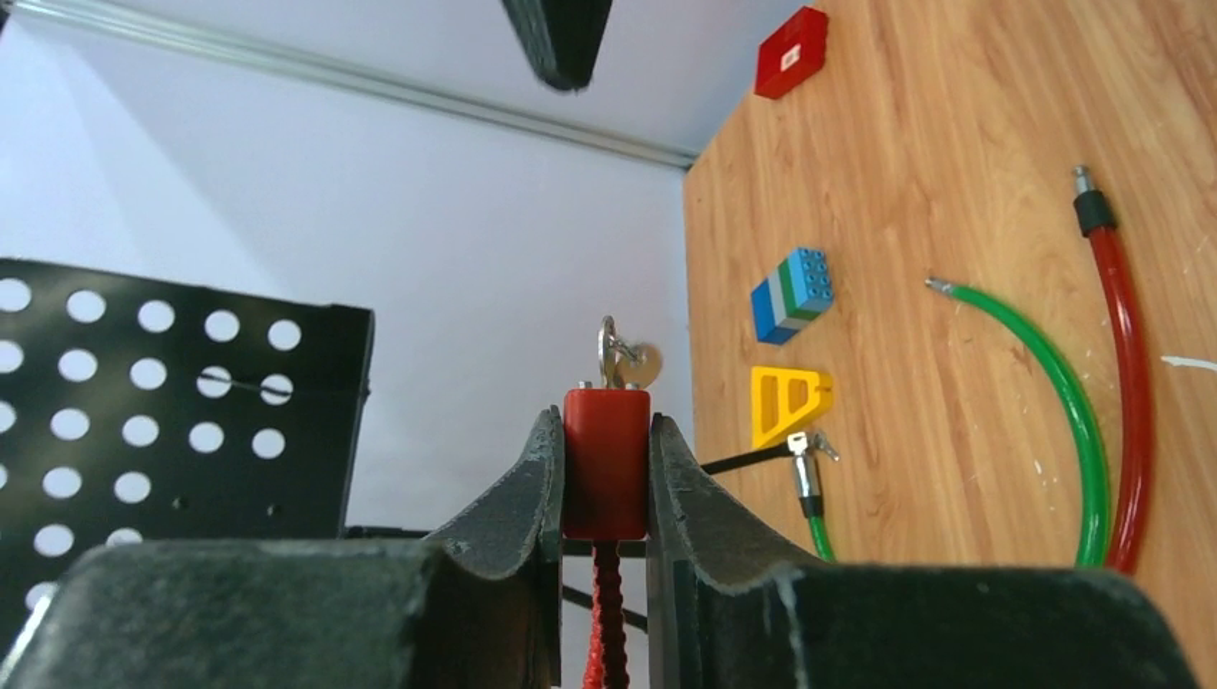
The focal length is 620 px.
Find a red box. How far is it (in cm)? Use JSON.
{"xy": [792, 49], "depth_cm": 71.7}
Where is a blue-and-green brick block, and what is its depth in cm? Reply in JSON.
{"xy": [792, 297], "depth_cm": 63.5}
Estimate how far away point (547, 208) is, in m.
0.956
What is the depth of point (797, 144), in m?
0.722
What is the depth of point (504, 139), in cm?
97.3
